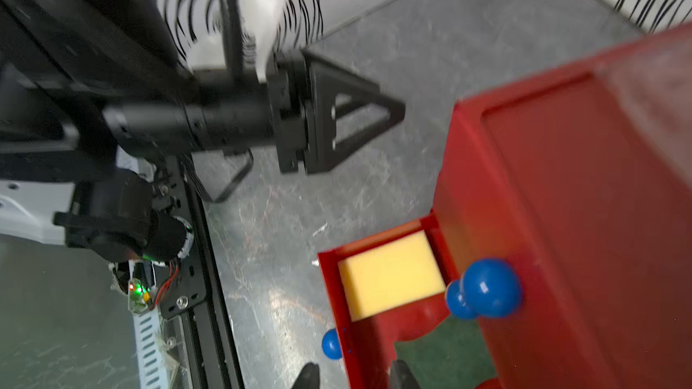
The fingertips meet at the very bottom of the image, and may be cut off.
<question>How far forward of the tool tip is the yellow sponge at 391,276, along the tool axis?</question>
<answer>20cm forward.</answer>
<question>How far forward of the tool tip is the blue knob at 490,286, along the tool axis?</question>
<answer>5cm forward.</answer>
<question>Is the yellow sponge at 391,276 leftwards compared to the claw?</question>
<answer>nope</answer>
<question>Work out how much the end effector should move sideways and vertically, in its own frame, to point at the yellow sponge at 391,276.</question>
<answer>Move 4cm right and 12cm down.</answer>
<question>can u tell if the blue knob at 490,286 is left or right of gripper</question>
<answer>Confirmed: right.</answer>
